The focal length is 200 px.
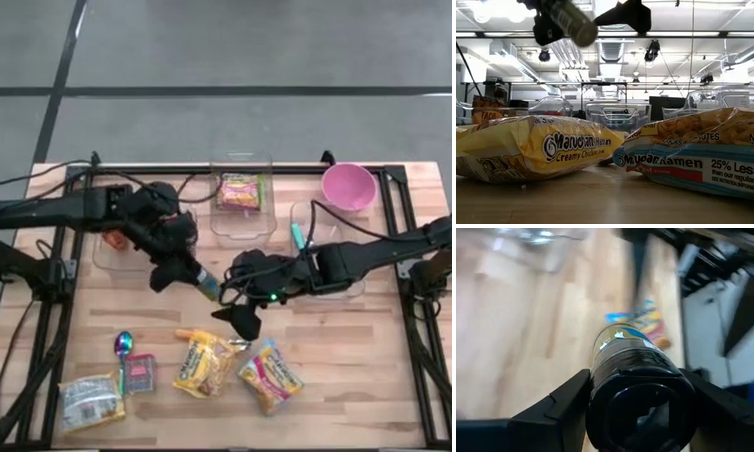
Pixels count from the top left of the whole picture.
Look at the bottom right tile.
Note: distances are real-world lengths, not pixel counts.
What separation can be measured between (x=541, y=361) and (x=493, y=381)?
7.0 cm

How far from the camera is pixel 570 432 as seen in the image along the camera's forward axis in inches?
2.79

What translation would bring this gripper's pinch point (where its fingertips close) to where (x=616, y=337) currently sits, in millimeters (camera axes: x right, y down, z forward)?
(-10, -21, 11)

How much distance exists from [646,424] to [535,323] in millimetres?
296

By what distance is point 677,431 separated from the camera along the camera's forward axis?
0.253ft

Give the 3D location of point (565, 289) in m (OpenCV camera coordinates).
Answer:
(-0.073, -0.095, 0.384)

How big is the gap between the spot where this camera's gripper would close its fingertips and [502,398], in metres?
0.24

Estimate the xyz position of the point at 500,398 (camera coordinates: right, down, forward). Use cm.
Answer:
(-14.2, 8.0, 28.0)

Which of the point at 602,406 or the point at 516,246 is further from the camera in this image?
the point at 516,246

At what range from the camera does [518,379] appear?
0.977 ft

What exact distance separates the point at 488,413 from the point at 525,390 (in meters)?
0.05

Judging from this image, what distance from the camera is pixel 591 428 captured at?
0.252ft

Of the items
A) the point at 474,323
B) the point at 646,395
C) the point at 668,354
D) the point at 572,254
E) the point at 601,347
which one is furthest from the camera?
the point at 668,354

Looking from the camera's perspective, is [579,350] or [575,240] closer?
[579,350]

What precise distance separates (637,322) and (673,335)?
15.0cm

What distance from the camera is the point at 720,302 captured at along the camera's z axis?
2.44m

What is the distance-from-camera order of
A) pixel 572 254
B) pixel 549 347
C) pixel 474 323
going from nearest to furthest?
pixel 474 323, pixel 549 347, pixel 572 254

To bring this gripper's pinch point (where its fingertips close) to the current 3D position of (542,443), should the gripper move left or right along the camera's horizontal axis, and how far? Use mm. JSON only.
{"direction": "left", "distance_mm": 32}

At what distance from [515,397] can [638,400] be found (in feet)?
0.86

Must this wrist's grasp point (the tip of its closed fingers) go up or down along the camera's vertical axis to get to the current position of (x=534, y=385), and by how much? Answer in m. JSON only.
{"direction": "down", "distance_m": 0.048}

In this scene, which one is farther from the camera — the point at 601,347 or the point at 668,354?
the point at 668,354

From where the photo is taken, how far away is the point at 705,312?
220.4 centimetres

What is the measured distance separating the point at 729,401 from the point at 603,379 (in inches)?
1.80

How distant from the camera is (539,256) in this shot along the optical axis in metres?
0.38

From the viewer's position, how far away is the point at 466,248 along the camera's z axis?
12.53 inches

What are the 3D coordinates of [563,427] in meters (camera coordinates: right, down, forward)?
(-0.013, 0.027, 0.064)

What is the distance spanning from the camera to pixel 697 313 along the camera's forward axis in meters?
2.12
